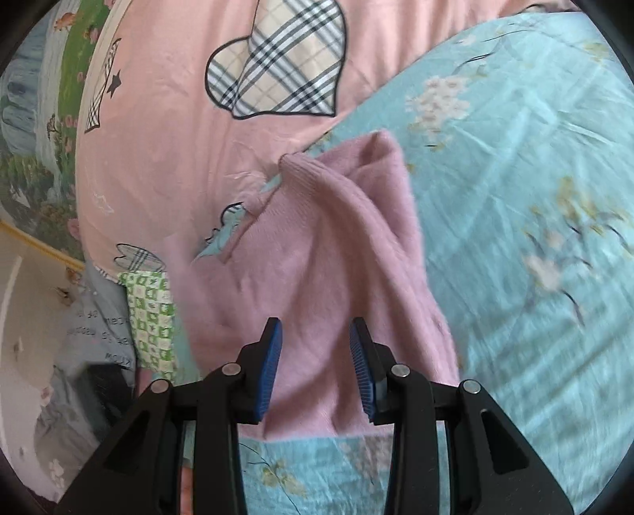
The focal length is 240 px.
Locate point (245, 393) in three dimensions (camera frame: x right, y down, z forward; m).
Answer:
(-0.023, 0.043, 0.069)

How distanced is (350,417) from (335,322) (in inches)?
3.16

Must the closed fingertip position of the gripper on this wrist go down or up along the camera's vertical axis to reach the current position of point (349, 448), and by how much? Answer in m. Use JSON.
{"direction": "down", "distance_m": 0.134}

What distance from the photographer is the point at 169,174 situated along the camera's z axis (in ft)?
1.009

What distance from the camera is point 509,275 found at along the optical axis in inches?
4.50

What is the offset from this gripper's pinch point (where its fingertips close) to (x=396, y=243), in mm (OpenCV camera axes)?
(53, -50, 27)

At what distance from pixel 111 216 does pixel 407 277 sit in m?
0.523

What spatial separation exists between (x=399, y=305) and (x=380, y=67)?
260mm

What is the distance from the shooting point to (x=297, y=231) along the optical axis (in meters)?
0.252

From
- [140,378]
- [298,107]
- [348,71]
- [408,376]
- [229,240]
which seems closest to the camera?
[408,376]

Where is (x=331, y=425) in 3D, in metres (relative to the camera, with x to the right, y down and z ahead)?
(0.014, 0.137, 0.172)

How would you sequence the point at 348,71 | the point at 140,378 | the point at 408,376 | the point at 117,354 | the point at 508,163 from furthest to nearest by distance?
1. the point at 140,378
2. the point at 117,354
3. the point at 348,71
4. the point at 508,163
5. the point at 408,376

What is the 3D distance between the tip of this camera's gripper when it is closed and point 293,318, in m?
0.106

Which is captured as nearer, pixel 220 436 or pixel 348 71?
pixel 220 436

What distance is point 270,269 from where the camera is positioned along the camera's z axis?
0.267 meters

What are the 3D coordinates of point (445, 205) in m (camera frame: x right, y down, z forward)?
(0.094, -0.041, 0.154)

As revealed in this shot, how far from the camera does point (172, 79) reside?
19.2 cm

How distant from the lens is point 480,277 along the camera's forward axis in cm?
13.1

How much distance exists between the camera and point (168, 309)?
22.90 inches

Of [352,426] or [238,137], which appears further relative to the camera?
[238,137]

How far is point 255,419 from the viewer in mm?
63

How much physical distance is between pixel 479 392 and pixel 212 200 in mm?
417

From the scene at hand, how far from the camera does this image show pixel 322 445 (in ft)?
0.635

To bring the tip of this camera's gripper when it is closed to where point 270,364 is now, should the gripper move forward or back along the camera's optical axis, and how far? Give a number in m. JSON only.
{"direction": "back", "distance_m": 0.041}

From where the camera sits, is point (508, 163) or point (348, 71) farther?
point (348, 71)

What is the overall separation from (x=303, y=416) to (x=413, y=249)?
169 millimetres

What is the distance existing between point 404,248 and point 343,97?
8.41 inches
